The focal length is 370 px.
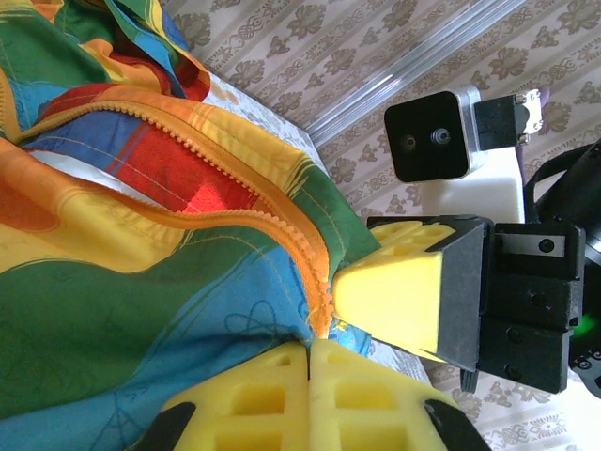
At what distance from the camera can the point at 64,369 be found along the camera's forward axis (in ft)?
0.271

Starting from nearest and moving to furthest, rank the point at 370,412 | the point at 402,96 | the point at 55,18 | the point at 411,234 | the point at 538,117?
the point at 370,412 < the point at 411,234 < the point at 538,117 < the point at 55,18 < the point at 402,96

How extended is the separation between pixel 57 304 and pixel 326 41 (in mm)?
682

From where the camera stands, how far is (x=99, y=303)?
0.087 metres

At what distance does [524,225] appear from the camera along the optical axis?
0.163m

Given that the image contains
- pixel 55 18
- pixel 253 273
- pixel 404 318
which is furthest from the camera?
pixel 55 18

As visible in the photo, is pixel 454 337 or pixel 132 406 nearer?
pixel 132 406

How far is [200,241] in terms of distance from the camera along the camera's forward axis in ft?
0.341

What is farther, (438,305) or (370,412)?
(438,305)

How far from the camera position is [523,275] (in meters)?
0.151

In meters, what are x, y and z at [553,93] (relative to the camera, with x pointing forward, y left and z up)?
(0.673, -0.465, 0.247)

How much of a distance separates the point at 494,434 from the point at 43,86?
0.847 meters

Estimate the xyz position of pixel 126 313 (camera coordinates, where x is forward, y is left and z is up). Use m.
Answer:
(0.086, 0.042, -0.021)

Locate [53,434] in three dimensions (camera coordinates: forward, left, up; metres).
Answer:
(0.076, 0.052, -0.043)

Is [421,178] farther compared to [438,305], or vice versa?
[421,178]

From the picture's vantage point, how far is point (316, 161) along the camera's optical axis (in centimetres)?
82.2

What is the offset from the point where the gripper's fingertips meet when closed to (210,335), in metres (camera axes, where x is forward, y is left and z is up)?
(-0.008, 0.024, 0.009)

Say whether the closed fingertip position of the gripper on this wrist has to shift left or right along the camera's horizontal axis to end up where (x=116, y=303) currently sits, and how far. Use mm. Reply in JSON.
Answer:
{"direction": "left", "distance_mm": 46}

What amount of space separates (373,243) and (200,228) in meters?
0.065

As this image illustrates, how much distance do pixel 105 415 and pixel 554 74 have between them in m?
0.850

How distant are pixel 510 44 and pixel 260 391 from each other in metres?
0.867

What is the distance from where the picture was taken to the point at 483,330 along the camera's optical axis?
0.513ft

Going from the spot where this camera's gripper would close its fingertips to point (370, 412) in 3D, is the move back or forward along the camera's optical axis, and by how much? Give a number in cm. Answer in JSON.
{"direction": "back", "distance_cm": 3.3}

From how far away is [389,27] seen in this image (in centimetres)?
69.2

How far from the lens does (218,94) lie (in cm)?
55.8

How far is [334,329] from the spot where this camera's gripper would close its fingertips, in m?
0.029

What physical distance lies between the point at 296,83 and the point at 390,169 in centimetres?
27.8
